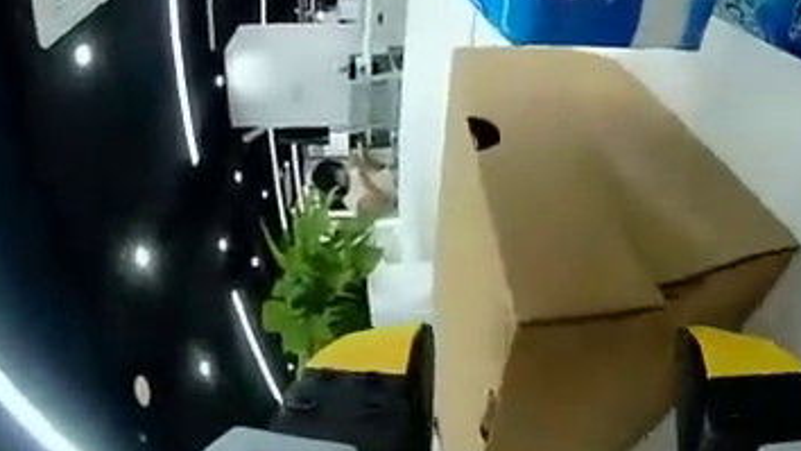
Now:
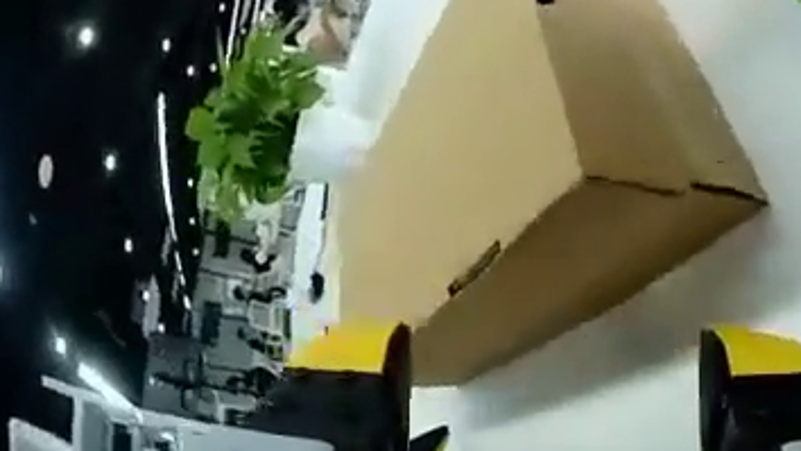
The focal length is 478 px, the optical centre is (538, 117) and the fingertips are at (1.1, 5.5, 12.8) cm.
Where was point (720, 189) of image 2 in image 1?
[732, 263]
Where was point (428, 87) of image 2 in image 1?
[446, 232]
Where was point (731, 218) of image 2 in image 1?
[770, 272]
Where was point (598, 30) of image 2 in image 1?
[555, 148]
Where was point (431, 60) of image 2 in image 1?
[443, 205]
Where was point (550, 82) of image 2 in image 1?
[491, 231]
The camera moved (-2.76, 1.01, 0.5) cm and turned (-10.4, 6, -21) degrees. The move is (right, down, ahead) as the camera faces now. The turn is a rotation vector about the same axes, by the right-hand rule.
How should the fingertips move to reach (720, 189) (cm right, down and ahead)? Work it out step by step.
Match in image 1: (732, 263)
Lens distortion: large, but it has little effect on this depth
Without the rotation = (732, 263) rotated by (10.4, -6, 21) degrees = (625, 217)
Shift in x = 625 − 720 = -95 px
Pixels from centre = 625 − 538 = 87 px
Depth = (focal length × move right − pixels from centre × move ahead) ÷ shift = (478 × (-2.76) − 87 × 0.5) ÷ (-95) = (-1319.28 − 43.5) ÷ (-95) = -1362.78 ÷ (-95) = 14.3 cm
Right of the camera ≈ 5.8 cm
Down from the camera ≈ 2.3 cm
From the fingertips = (right, down, depth) − fingertips = (5.8, 2.3, 14.3) − (1.1, 5.5, 12.8) = (4.7, -3.2, 1.5) cm
Between the fingers? no
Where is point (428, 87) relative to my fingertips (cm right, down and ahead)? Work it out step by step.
Match in image 1: (446, 232)
Lens distortion: small
Without the rotation = (446, 232) rotated by (10.4, -6, 21) degrees = (376, 97)
Shift in x = 376 − 428 = -52 px
Pixels from centre = 376 − 538 = -162 px
Depth = (focal length × move right − pixels from centre × move ahead) ÷ shift = (478 × (-2.76) − (-162) × 0.5) ÷ (-52) = (-1319.28 − (-81)) ÷ (-52) = -1238.28 ÷ (-52) = 23.8 cm
Right of the camera ≈ -5.6 cm
Down from the camera ≈ -1.6 cm
From the fingertips = (right, down, depth) − fingertips = (-5.6, -1.6, 23.8) − (1.1, 5.5, 12.8) = (-6.7, -7.1, 11.0) cm
Between the fingers? no
